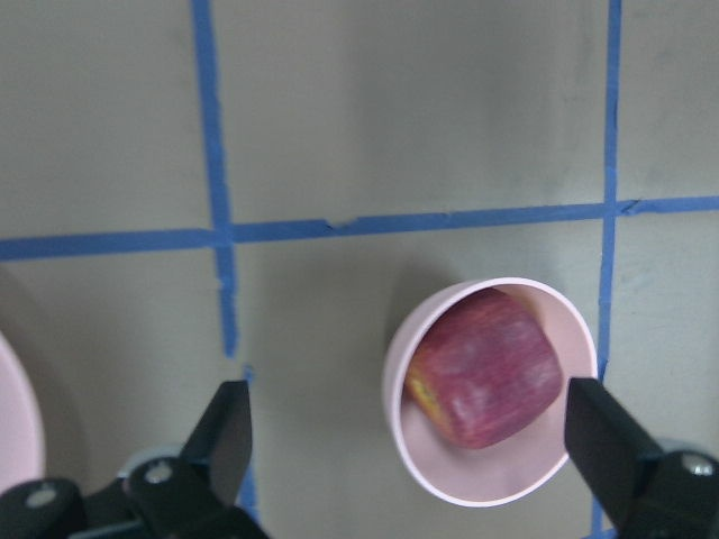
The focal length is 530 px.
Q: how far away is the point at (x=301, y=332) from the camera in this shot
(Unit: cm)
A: 28.3 centimetres.
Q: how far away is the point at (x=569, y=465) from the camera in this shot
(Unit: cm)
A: 36.4 centimetres.
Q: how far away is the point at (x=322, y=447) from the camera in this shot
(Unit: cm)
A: 29.8 centimetres.
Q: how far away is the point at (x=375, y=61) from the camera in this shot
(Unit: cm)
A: 27.4 centimetres.
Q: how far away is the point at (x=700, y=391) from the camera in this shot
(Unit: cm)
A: 39.6 centimetres.
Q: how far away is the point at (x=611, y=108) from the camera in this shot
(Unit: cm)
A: 32.9 centimetres.
